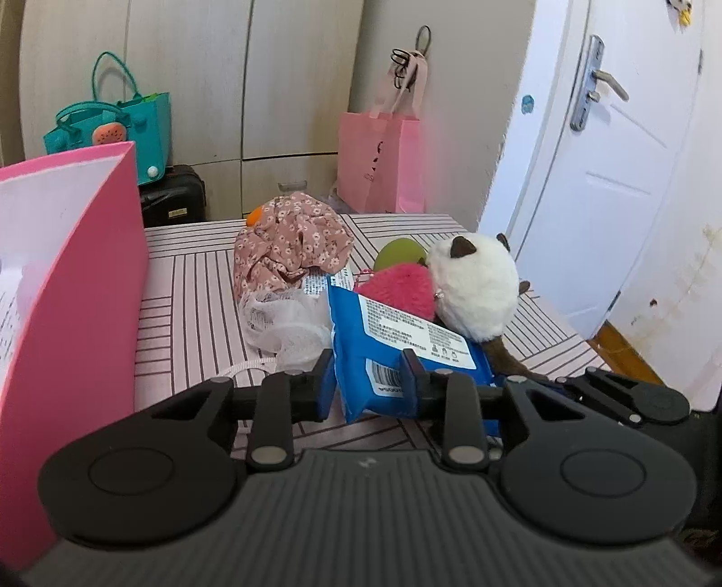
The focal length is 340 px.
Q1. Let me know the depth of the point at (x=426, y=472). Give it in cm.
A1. about 5.3 cm

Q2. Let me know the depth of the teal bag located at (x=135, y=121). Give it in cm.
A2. about 55.8 cm

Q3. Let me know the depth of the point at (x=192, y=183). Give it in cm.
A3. about 73.7 cm

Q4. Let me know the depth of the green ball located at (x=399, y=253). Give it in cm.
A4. about 28.2 cm

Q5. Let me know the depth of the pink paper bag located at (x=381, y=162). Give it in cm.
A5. about 75.4 cm

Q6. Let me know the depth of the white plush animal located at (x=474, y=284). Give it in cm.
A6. about 22.9 cm

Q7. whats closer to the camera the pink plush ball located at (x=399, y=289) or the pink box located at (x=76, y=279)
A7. the pink box

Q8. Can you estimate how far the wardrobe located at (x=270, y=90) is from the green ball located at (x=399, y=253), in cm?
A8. about 84.1 cm

